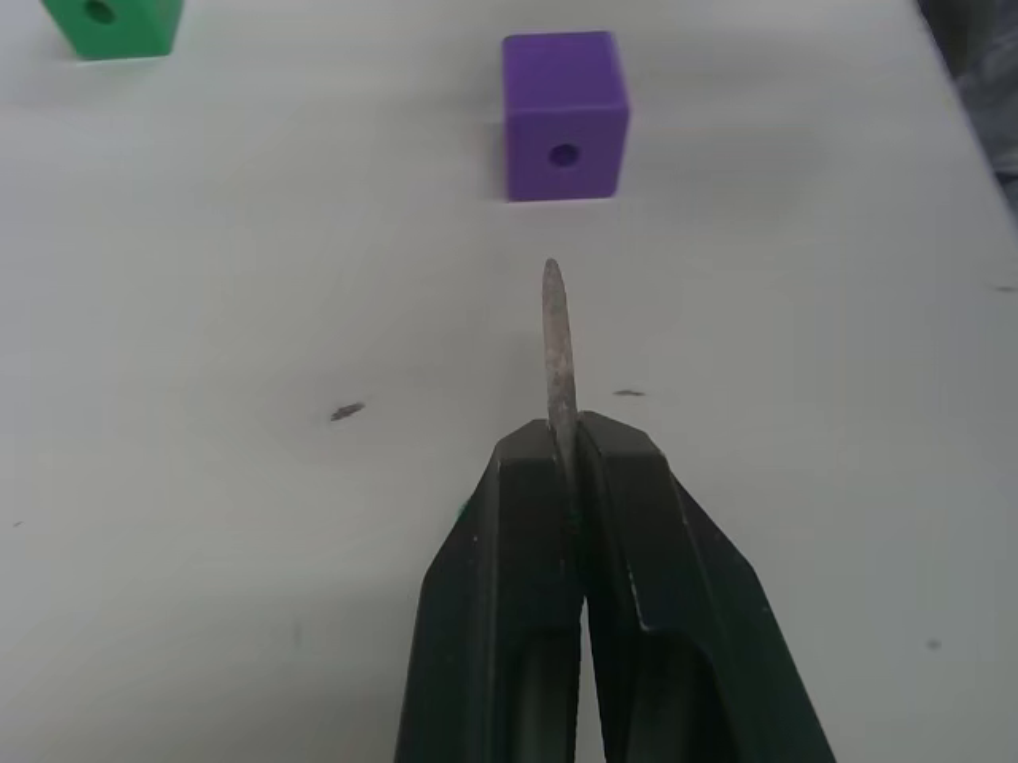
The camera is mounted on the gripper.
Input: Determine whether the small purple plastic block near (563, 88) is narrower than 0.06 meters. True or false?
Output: True.
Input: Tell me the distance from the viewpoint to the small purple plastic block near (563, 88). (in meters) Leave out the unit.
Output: 0.149
